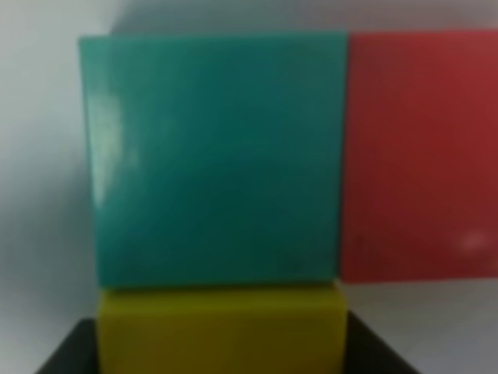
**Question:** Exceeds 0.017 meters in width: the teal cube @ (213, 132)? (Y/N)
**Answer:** Y

